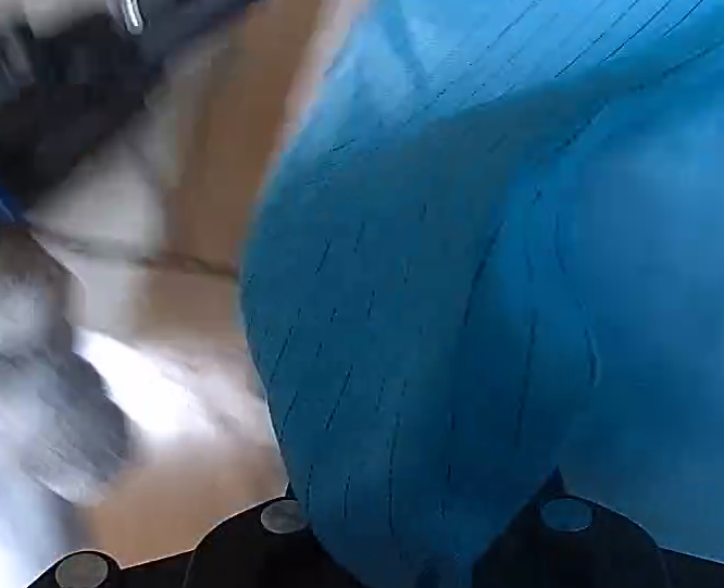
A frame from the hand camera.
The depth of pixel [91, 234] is 234 cm.
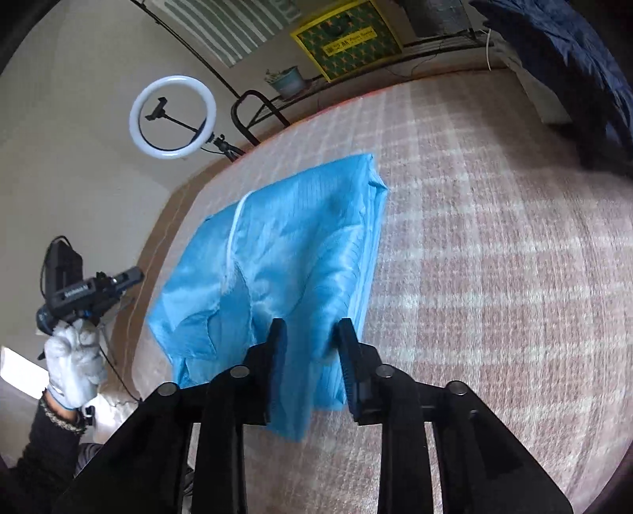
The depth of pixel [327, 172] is 22 cm.
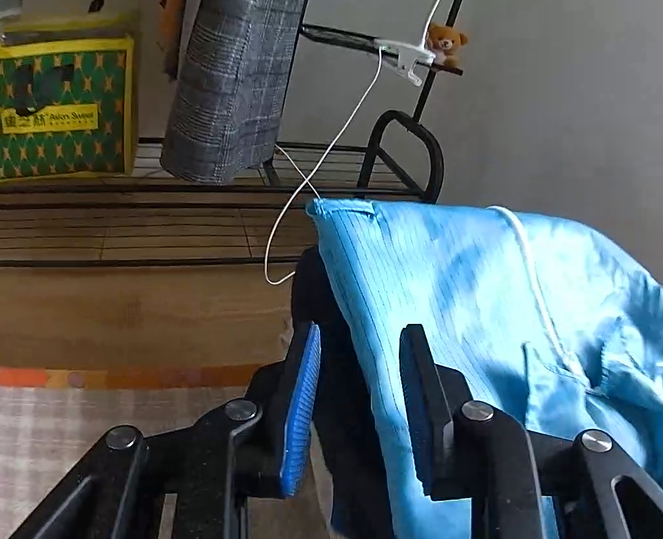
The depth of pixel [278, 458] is 7 cm.
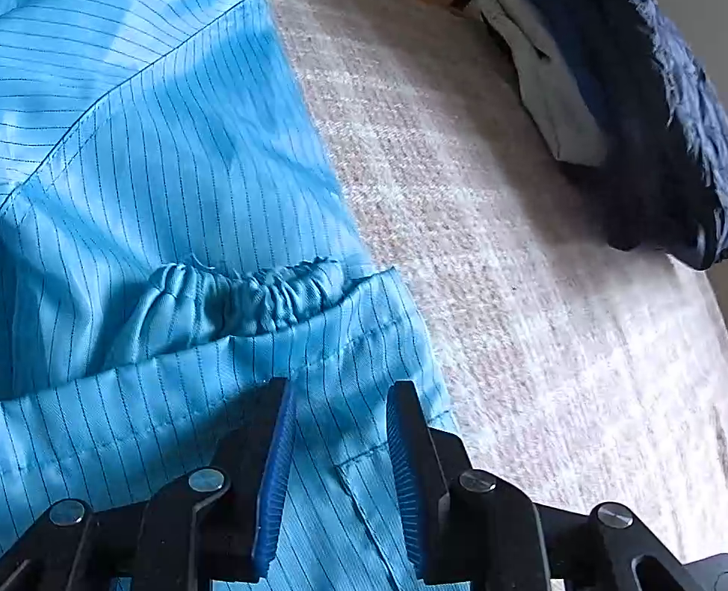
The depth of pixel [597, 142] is 30 cm.
